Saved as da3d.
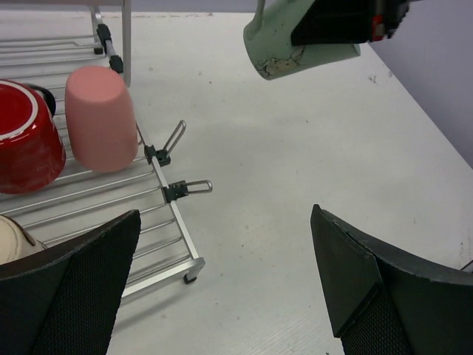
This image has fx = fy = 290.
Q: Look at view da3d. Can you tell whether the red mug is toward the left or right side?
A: Left
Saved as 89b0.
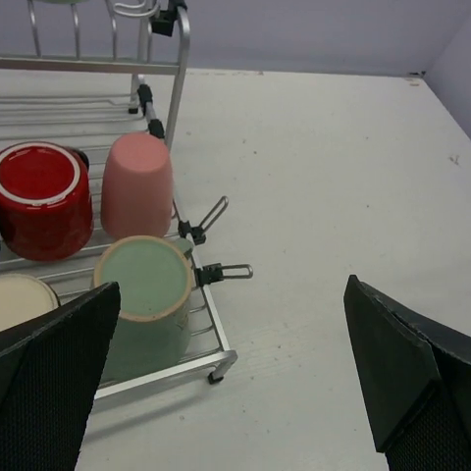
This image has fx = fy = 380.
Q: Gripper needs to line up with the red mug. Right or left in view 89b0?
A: Left
